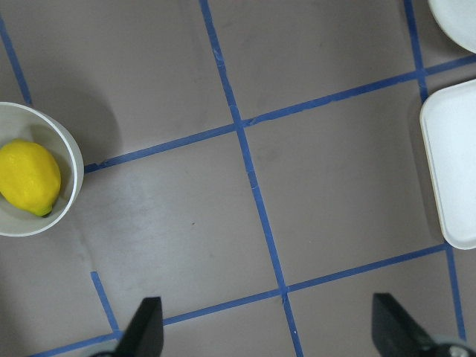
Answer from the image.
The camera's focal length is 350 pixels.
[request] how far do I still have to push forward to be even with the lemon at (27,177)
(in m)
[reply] 0.235
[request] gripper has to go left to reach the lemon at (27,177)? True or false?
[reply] True.
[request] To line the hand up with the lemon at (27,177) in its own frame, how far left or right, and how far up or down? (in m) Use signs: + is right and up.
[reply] -0.252, 0.033
